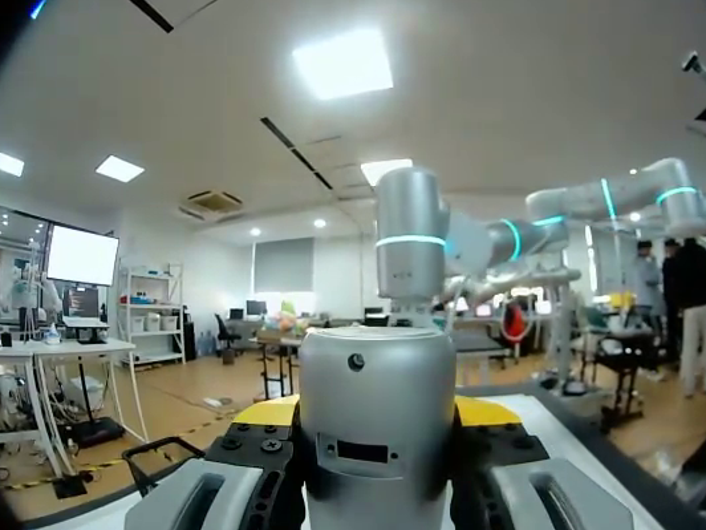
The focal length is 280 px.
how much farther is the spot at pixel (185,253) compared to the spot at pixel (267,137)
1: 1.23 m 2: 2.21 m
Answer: 2
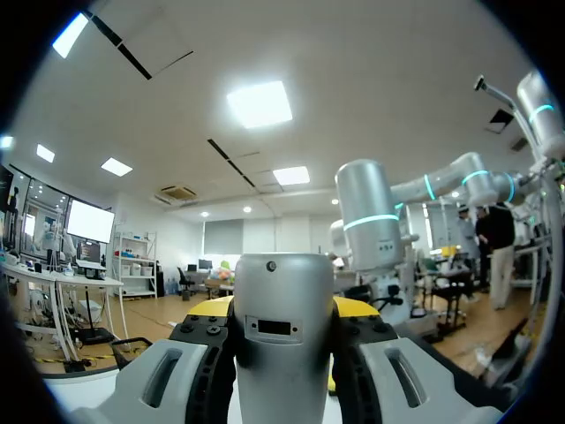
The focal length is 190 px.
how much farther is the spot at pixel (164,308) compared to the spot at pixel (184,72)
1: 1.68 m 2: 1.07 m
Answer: 1
